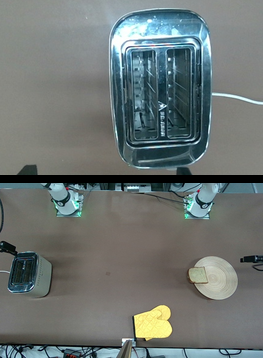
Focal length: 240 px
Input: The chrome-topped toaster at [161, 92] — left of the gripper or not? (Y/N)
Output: N.
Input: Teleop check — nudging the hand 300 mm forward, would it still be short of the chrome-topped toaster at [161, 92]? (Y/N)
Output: N.
